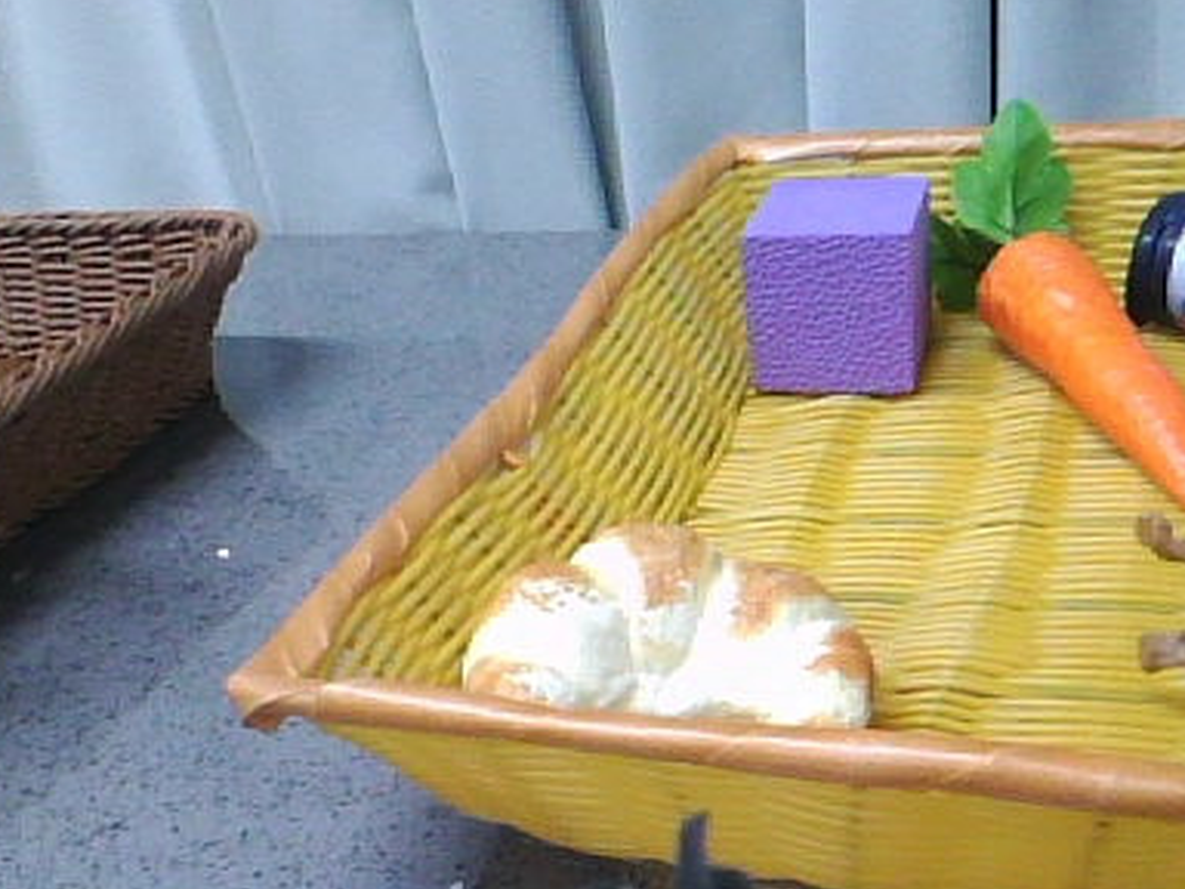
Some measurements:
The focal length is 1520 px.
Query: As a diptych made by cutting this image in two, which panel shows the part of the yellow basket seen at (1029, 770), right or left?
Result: Right
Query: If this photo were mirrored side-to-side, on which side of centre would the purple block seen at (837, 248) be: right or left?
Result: Left
